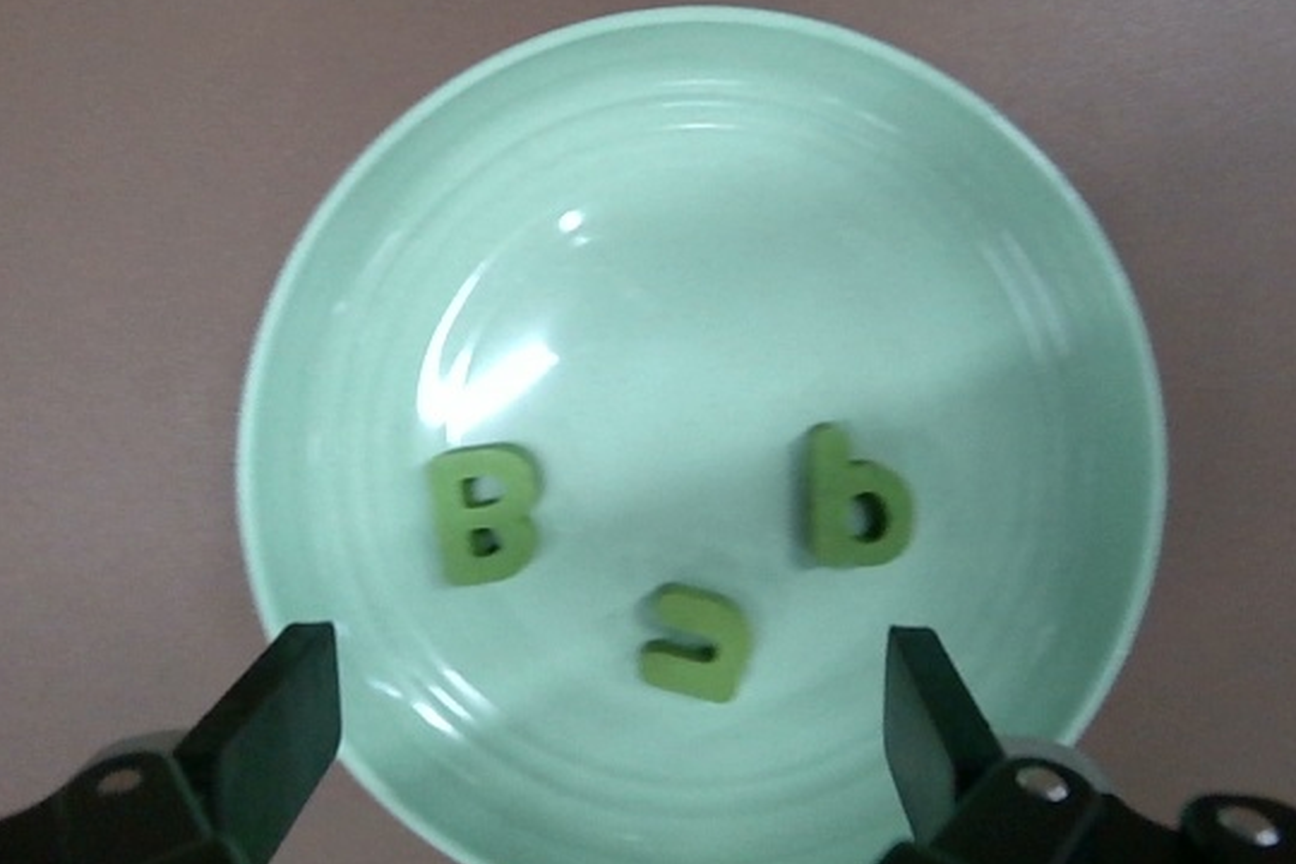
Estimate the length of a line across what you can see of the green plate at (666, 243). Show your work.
Real span ≈ 19.7 cm
Edges: (241, 450), (1162, 450)
Span in pixels = 1162 − 241 = 921 px
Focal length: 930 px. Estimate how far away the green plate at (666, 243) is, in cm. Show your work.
Depth = focal length × real span ÷ span in pixels = 930 × 19.7 ÷ 921 = 19.9 cm
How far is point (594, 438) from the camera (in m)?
0.221
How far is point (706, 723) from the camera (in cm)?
22.1
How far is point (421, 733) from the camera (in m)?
0.209
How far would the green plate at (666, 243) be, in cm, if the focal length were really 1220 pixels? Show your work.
Depth = focal length × real span ÷ span in pixels = 1220 × 19.7 ÷ 921 = 26.1 cm
